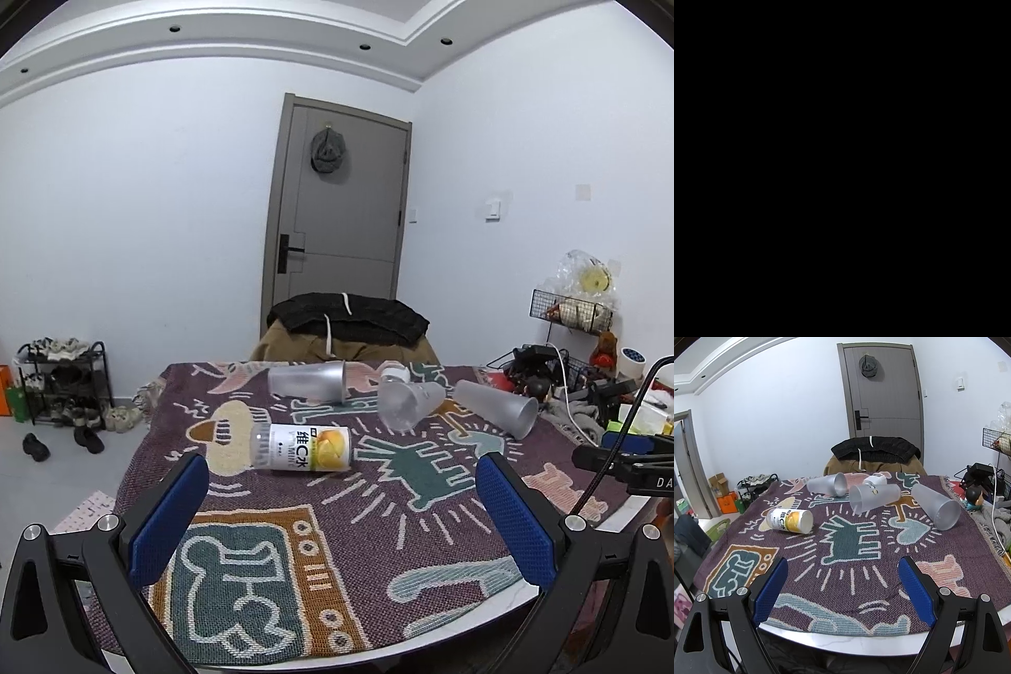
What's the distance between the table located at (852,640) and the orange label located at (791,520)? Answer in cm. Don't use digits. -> Thirty-one centimetres
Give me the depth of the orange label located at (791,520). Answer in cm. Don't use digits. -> Thirty-nine centimetres
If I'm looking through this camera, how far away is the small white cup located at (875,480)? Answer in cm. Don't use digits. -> Fifty-three centimetres
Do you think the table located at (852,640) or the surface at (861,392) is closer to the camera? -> The table located at (852,640)
